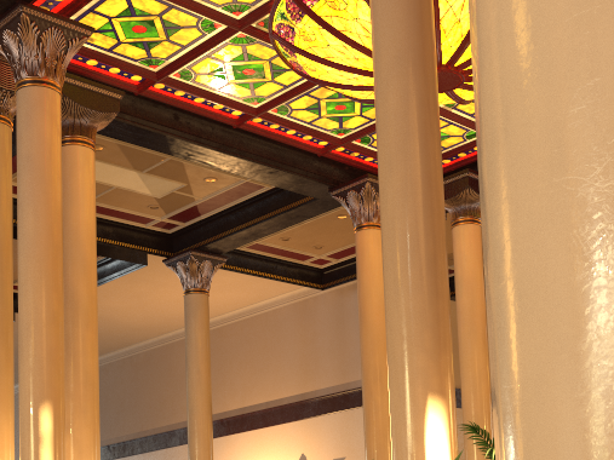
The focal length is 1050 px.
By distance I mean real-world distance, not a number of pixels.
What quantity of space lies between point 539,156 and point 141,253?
1513cm

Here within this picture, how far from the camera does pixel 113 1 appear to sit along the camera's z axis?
9599 millimetres

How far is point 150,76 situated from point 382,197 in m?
5.49

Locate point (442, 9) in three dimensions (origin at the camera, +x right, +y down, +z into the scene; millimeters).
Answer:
(1081, -1741, 9020)

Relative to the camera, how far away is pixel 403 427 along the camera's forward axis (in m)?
5.32

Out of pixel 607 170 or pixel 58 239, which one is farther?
pixel 58 239

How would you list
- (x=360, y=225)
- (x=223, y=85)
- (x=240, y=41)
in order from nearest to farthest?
1. (x=240, y=41)
2. (x=223, y=85)
3. (x=360, y=225)

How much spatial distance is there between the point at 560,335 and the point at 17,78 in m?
8.90

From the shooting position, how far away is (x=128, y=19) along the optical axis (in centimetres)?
988

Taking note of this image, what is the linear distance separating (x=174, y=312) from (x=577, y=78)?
19.5 m

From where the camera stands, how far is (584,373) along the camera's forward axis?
70 centimetres

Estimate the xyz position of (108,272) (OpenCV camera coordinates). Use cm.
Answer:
(-299, 68, 1636)

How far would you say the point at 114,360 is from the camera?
22.9 metres

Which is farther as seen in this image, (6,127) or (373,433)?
(373,433)

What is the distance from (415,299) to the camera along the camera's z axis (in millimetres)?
5498

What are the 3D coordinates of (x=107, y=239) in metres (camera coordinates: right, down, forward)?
(-2.70, 0.16, 14.74)

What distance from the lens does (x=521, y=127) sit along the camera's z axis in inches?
31.1

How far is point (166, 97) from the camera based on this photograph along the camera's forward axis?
11.3m

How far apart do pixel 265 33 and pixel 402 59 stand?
441 cm

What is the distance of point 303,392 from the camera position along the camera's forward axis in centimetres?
1830

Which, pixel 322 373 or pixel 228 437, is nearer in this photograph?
pixel 322 373

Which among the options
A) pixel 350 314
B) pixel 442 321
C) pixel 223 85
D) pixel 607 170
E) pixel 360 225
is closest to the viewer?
pixel 607 170

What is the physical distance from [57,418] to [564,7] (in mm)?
7952
